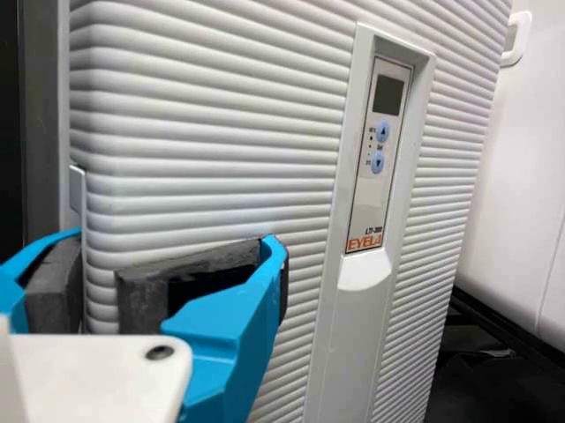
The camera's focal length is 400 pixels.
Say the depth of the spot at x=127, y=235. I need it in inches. Roughly 5.1 in from the viewpoint.
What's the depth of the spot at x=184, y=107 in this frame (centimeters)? Approximately 13.3 cm.
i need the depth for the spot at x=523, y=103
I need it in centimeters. Depth: 34.0 cm.
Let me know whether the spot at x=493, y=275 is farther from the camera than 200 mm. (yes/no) Yes.
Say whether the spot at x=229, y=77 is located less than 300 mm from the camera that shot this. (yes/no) Yes.
